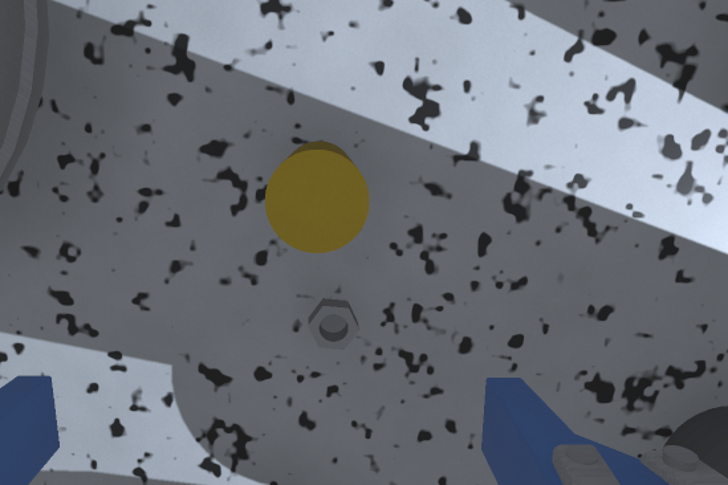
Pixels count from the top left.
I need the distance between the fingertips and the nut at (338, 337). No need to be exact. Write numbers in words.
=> eighty millimetres
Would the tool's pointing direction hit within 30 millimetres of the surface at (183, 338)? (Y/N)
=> N
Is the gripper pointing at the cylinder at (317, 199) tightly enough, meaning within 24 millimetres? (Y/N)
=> N
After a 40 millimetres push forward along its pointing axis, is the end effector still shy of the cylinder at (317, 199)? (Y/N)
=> N
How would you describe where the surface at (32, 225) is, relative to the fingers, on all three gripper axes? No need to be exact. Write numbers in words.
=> left ninety-four millimetres, then up twenty-six millimetres, then forward eighty-one millimetres
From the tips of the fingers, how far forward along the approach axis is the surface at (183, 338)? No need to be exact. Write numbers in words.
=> eighty-two millimetres
